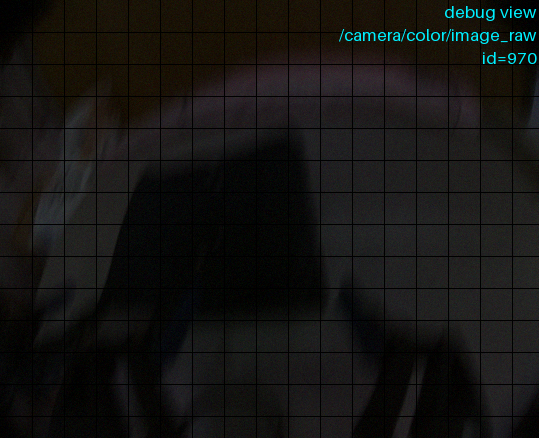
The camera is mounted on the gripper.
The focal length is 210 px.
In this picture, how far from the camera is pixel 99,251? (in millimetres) 272
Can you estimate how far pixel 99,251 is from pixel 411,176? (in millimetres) 497
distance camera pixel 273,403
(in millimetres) 123
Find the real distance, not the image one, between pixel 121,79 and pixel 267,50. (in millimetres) 506
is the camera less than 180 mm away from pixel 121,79 No.
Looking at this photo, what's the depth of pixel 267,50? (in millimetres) 378
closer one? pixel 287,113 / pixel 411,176 pixel 411,176
